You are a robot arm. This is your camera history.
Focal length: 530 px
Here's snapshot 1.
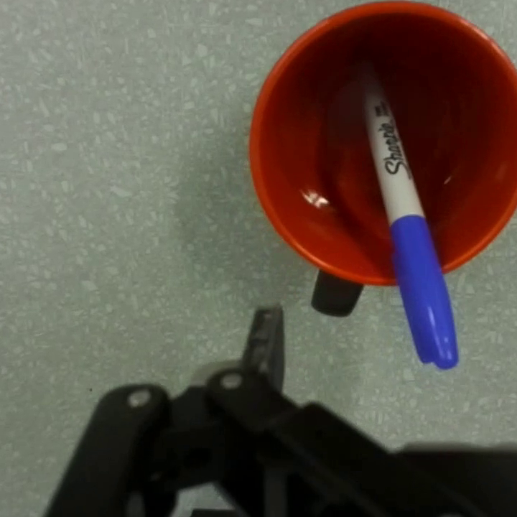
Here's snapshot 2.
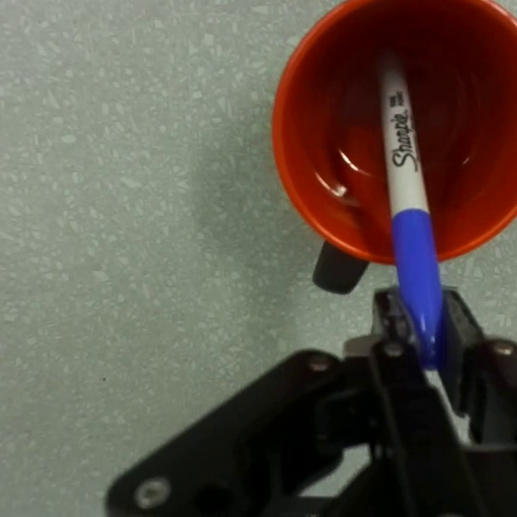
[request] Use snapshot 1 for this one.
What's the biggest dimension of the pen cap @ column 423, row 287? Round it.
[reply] 5 cm.
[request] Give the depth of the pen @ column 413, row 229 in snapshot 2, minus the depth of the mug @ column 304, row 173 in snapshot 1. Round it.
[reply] -5 cm.
